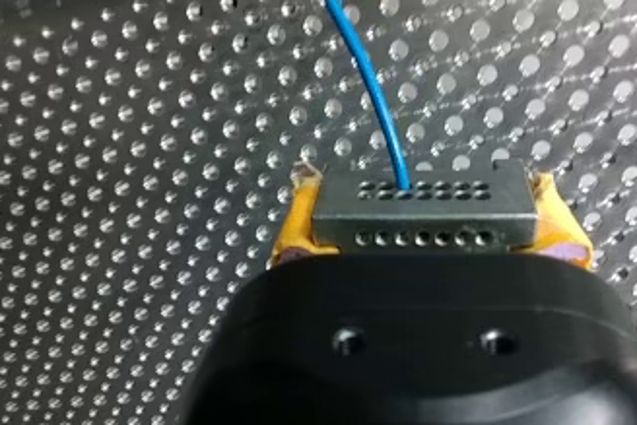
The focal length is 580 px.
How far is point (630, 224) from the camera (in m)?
0.291
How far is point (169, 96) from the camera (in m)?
0.318
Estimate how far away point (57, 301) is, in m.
0.387
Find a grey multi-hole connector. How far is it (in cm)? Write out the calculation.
Location: (465, 210)
Edge pixels: (312, 217), (533, 204)
Size in pixels = sqrt((533 - 312)^2 + (217 - 204)^2) = 221 px
True size: about 4.3 cm
Distance = focal length * true size / size in pixels = 580 * 4.3 / 221 = 11.3 cm
